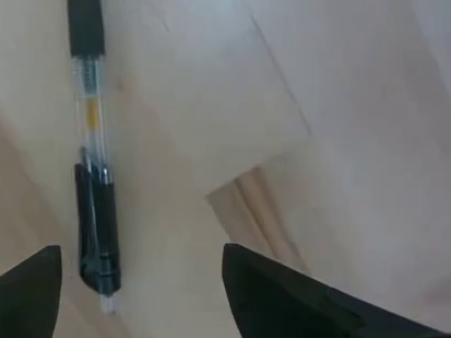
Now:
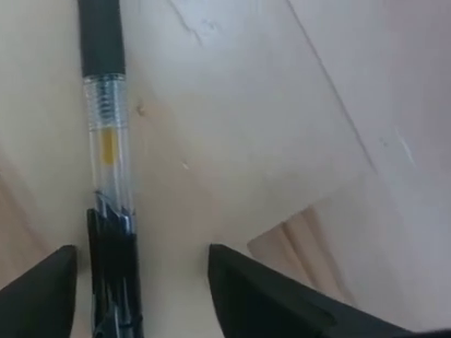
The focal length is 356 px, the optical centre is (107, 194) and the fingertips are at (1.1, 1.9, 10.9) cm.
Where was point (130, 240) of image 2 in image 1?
[109, 188]
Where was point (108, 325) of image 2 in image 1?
[91, 256]
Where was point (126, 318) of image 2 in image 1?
[105, 252]
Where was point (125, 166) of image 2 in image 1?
[104, 129]
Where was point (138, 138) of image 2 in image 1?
[116, 107]
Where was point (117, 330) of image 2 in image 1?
[98, 261]
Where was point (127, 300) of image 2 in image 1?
[106, 237]
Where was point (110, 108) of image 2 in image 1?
[92, 82]
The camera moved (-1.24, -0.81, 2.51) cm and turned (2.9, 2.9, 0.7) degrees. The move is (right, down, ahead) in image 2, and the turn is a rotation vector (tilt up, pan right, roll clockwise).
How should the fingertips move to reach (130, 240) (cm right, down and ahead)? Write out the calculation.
Match in image 1: (109, 188)
Lens distortion: small
With the camera's turn undone = (109, 188) rotated by (-2.9, -2.9, -0.7) degrees = (91, 206)
Disparity in x = 91 - 130 = -39 px
Pixels from centre = 91 - 107 = -16 px
Depth = (focal length × move right - pixels from centre × move ahead) / disparity = (356 × (-1.24) - (-16) × 2.51) / (-39) = (-441.44 - (-40.16)) / (-39) = -401.28 / (-39) = 10.3 cm
Right of the camera = (x - centre x) × depth / focal length = (130 - 107) × 10.3 / 356 = 0.7 cm
Down from the camera = (y - centre y) × depth / focal length = (240 - 194) × 10.3 / 356 = 1.3 cm
Offset = (right, down, depth) - fingertips = (0.7, 1.3, 10.3) - (1.1, 1.9, 10.9) = (-0.4, -0.6, -0.6) cm
Would closing now pinch that exact spot? yes
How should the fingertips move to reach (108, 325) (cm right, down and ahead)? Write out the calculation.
Match in image 1: (91, 256)
Lens distortion: small
With the camera's turn undone = (91, 256) rotated by (-2.9, -2.9, -0.7) degrees = (74, 275)
Disparity in y = 275 - 325 = -50 px
Pixels from centre = 275 - 194 = 81 px
Depth = (focal length × move down - pixels from centre × move ahead) / disparity = (356 × (-0.81) - 81 × 2.51) / (-50) = (-288.36 - 203.31) / (-50) = -491.67 / (-50) = 9.8 cm
Right of the camera = (x - centre x) × depth / focal length = (108 - 107) × 9.8 / 356 = 0.0 cm
Down from the camera = (y - centre y) × depth / focal length = (325 - 194) × 9.8 / 356 = 3.6 cm
Offset = (right, down, depth) - fingertips = (0.0, 3.6, 9.8) - (1.1, 1.9, 10.9) = (-1.1, 1.7, -1.1) cm
Would closing now pinch that exact spot? maybe
